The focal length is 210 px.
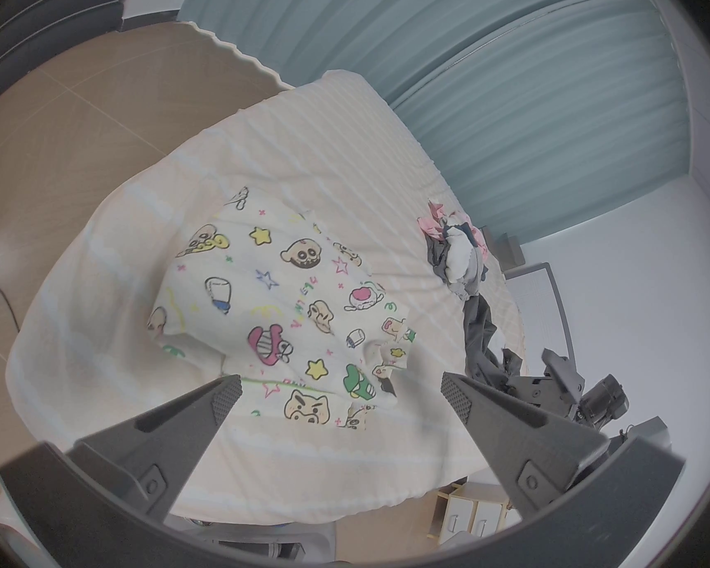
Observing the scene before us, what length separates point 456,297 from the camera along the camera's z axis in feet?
2.282

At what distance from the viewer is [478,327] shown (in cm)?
68.9

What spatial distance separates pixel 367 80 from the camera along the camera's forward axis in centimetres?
96.0

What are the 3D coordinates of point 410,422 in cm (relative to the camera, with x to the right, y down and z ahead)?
(10.7, 25.8, 35.7)

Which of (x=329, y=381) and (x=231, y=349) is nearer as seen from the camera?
(x=231, y=349)

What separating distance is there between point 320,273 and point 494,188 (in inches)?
69.67

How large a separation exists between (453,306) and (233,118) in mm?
735

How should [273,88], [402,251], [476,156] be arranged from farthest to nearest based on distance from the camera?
1. [476,156]
2. [273,88]
3. [402,251]

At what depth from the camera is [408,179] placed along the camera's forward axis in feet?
2.287

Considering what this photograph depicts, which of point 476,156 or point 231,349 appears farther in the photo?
point 476,156

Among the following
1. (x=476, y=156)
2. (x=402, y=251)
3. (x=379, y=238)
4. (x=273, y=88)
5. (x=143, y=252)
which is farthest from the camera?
(x=476, y=156)

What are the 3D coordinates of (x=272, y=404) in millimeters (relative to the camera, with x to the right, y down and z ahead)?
(-84, 128, 198)

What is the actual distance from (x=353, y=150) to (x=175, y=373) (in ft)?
1.856

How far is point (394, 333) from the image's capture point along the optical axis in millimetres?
322

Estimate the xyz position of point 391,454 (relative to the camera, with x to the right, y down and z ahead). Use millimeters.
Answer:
(65, 285, 302)

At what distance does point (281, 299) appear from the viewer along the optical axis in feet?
0.715

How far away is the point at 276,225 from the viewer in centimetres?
22.9

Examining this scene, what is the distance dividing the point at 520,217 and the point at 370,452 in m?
2.116

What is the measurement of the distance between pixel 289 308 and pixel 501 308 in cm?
141.4

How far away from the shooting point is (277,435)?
0.627 ft

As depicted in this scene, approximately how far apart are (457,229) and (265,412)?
26.27 inches

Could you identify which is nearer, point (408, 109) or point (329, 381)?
point (329, 381)

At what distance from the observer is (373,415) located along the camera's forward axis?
0.974ft
